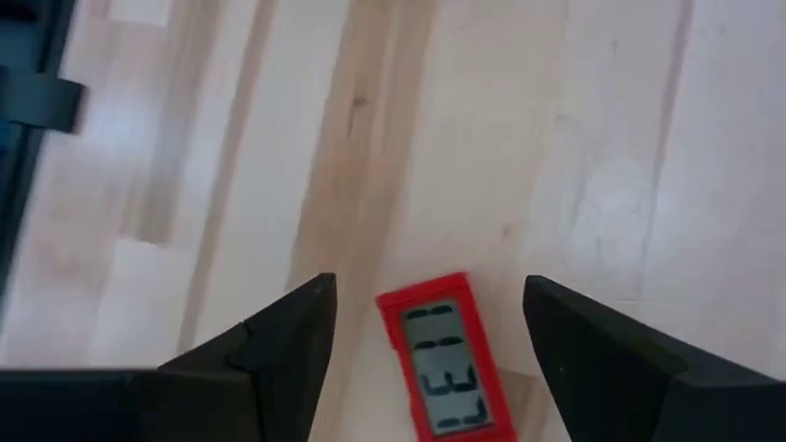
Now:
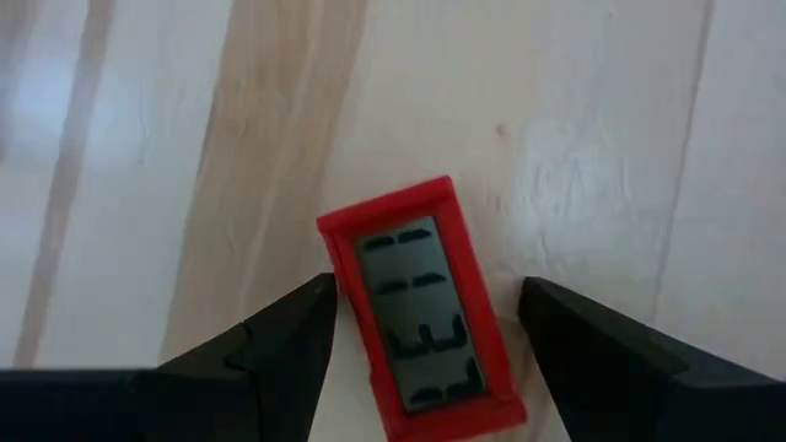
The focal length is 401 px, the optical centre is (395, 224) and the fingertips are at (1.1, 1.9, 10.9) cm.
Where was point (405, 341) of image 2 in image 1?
[434, 384]
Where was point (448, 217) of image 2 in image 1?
[464, 299]
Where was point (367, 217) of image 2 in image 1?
[409, 297]
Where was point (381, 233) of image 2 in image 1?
[418, 308]
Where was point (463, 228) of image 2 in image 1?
[474, 306]
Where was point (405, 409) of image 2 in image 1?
[434, 432]
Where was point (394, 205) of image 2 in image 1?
[428, 290]
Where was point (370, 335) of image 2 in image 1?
[410, 379]
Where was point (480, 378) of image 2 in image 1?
[487, 412]
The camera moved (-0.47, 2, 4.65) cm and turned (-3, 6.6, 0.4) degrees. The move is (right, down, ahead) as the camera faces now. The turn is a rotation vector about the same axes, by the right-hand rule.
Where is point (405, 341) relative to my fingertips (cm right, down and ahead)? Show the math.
Same point in image 1: (434, 384)
Lens distortion: small
With the camera's turn undone = (434, 384) rotated by (3, -6.6, -0.4) degrees = (388, 359)
Disparity in y = 359 - 341 = 18 px
Pixels from centre = 359 - 224 = 135 px
Depth = (focal length × move down - pixels from centre × move ahead) / disparity = (401 × 2 - 135 × 4.65) / 18 = (802 - 627.75) / 18 = 174.25 / 18 = 9.7 cm
Right of the camera = (x - centre x) × depth / focal length = (405 - 395) × 9.7 / 401 = 0.2 cm
Down from the camera = (y - centre y) × depth / focal length = (341 - 224) × 9.7 / 401 = 2.8 cm
Offset = (right, down, depth) - fingertips = (0.2, 2.8, 9.7) - (1.1, 1.9, 10.9) = (-0.9, 0.9, -1.2) cm
Is that point where the fingertips would close? yes
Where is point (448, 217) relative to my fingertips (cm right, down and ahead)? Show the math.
Same point in image 1: (464, 299)
Lens distortion: small
With the camera's turn undone = (464, 299) rotated by (3, -6.6, -0.4) degrees = (417, 276)
Disparity in y = 276 - 217 = 59 px
Pixels from centre = 276 - 224 = 52 px
Depth = (focal length × move down - pixels from centre × move ahead) / disparity = (401 × 2 - 52 × 4.65) / 59 = (802 - 241.8) / 59 = 560.2 / 59 = 9.5 cm
Right of the camera = (x - centre x) × depth / focal length = (448 - 395) × 9.5 / 401 = 1.3 cm
Down from the camera = (y - centre y) × depth / focal length = (217 - 224) × 9.5 / 401 = -0.2 cm
Offset = (right, down, depth) - fingertips = (1.3, -0.2, 9.5) - (1.1, 1.9, 10.9) = (0.2, -2.1, -1.4) cm
Is that point where the fingertips would close? no
